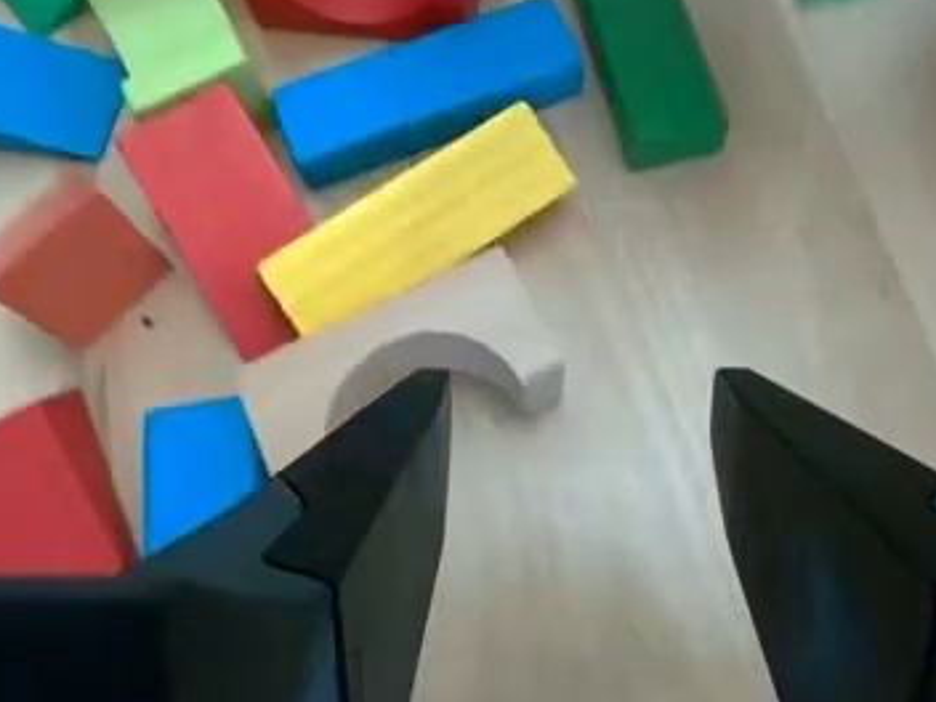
Query: To stack the yellow bar near column 416, row 214 on top of the red block near column 222, row 206, which way across the picture must the yellow bar near column 416, row 214 be moved, left or right?
A. right B. left
Result: B
Query: To bring the yellow bar near column 416, row 214 toward the red block near column 222, row 206, should the gripper drag it leftward in the image?
A. yes B. no
Result: A
